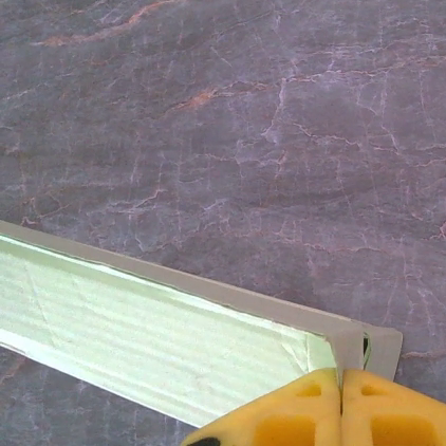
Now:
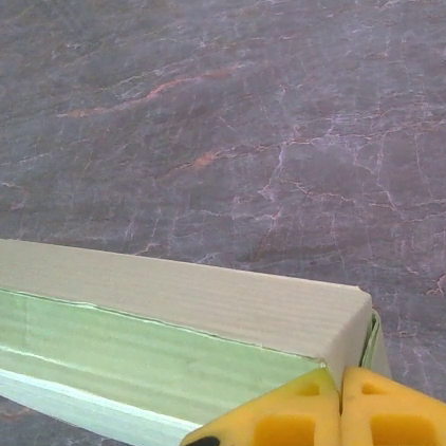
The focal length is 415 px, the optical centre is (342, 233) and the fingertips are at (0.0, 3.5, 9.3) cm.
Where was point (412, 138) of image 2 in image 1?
[416, 76]
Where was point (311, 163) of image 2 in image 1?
[313, 103]
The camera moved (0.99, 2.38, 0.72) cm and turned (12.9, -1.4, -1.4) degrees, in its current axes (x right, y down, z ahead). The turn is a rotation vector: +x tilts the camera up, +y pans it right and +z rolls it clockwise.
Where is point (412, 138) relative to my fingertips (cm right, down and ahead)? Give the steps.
Match in image 1: (416, 76)
Lens distortion: small
Corrected for the turn = (416, 76) rotated by (-12.9, 1.4, 1.4) degrees = (425, 177)
Shift in y = 177 - 138 = 39 px
Pixels from centre = 177 - 233 = -56 px
Depth = (focal length * move down - pixels from centre * move ahead) / shift = (415 * 2.38 - (-56) * 0.72) / 39 = (987.7 - (-40.32)) / 39 = 1028.02 / 39 = 26.4 cm
Right of the camera = (x - centre x) * depth / focal length = (412 - 342) * 26.4 / 415 = 4.5 cm
Down from the camera = (y - centre y) * depth / focal length = (138 - 233) * 26.4 / 415 = -6.0 cm
From the fingertips = (right, down, depth) - fingertips = (4.5, -6.0, 26.4) - (0.0, 3.5, 9.3) = (4.5, -9.5, 17.1) cm
Would closing now pinch that exact spot? no
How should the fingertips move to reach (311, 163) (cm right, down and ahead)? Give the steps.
Match in image 1: (313, 103)
Lens distortion: small
Corrected for the turn = (313, 103) rotated by (-12.9, 1.4, 1.4) degrees = (326, 200)
Shift in y = 200 - 163 = 37 px
Pixels from centre = 200 - 233 = -33 px
Depth = (focal length * move down - pixels from centre * move ahead) / shift = (415 * 2.38 - (-33) * 0.72) / 37 = (987.7 - (-23.76)) / 37 = 1011.46 / 37 = 27.3 cm
Right of the camera = (x - centre x) * depth / focal length = (311 - 342) * 27.3 / 415 = -2.0 cm
Down from the camera = (y - centre y) * depth / focal length = (163 - 233) * 27.3 / 415 = -4.6 cm
From the fingertips = (right, down, depth) - fingertips = (-2.0, -4.6, 27.3) - (0.0, 3.5, 9.3) = (-2.0, -8.1, 18.0) cm
Would closing now pinch that exact spot? no
